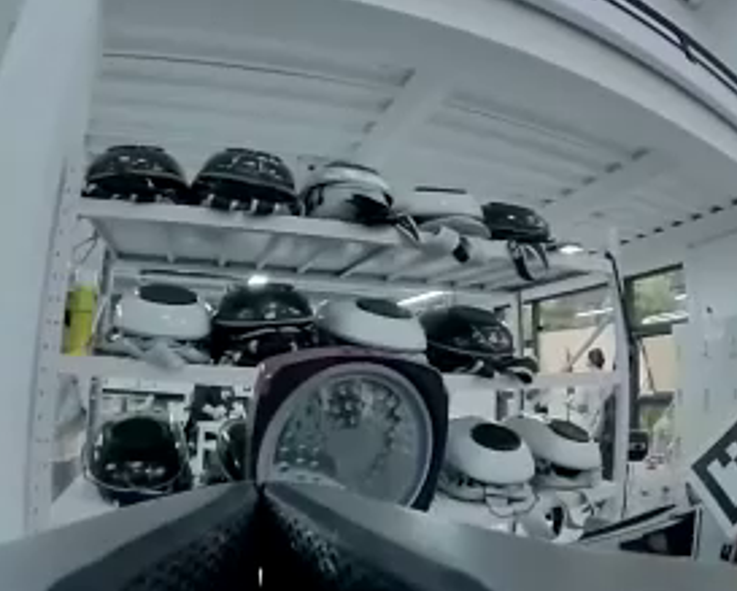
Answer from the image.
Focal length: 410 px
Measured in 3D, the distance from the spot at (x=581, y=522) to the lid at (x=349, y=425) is 51 in.
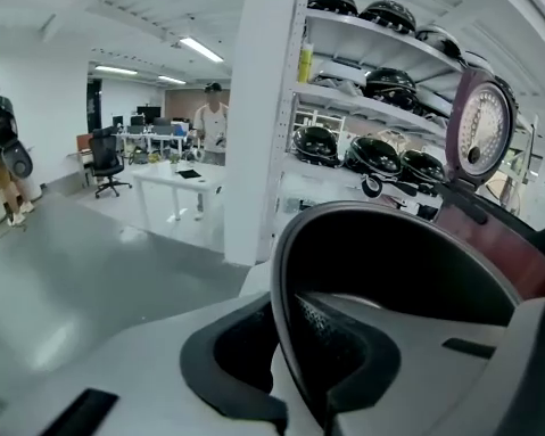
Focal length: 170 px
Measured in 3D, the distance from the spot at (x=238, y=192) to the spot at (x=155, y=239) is 37 in.
